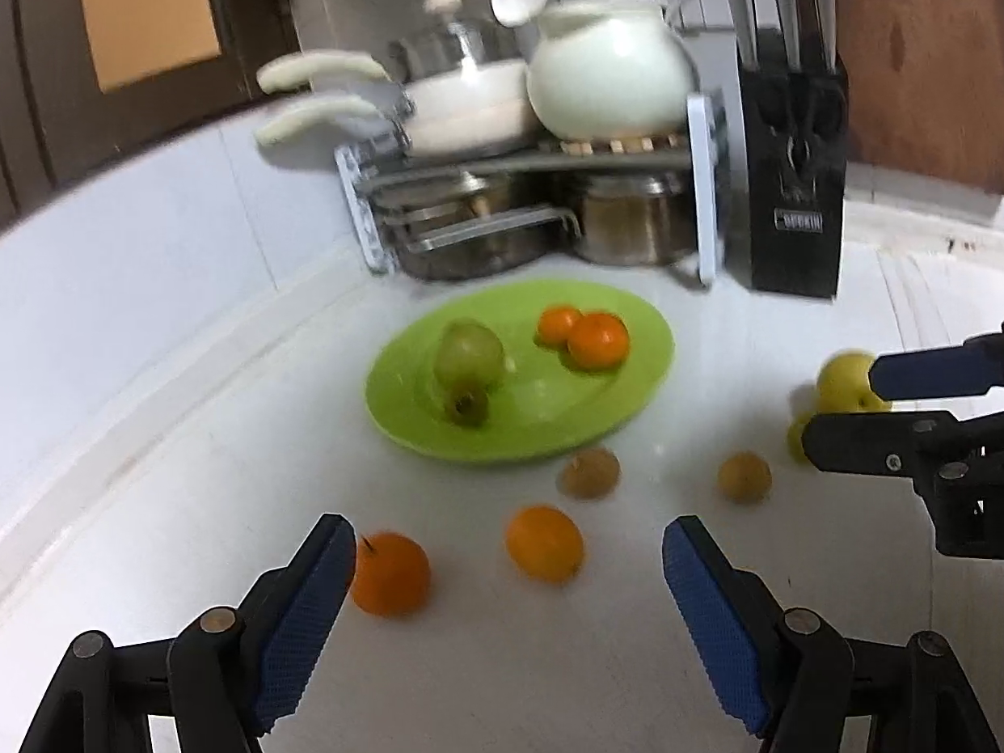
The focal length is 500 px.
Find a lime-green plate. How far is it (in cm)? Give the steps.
Location: (546, 408)
Edge pixels: (366, 402), (672, 340)
Size in the image = sqrt((672 - 366)^2 + (402 - 340)^2) = 312 px
Actual size ≈ 21.5 cm
Distance = focal length * actual size / size in the image = 500 * 21.5 / 312 = 34.5 cm
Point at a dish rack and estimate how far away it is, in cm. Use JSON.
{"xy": [362, 167], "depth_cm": 52.0}
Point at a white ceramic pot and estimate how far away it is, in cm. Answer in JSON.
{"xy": [609, 73], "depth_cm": 32.8}
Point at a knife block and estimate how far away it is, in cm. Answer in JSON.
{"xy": [794, 113], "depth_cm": 28.1}
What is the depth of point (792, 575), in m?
0.189
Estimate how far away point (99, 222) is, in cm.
31.2
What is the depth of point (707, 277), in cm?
39.1
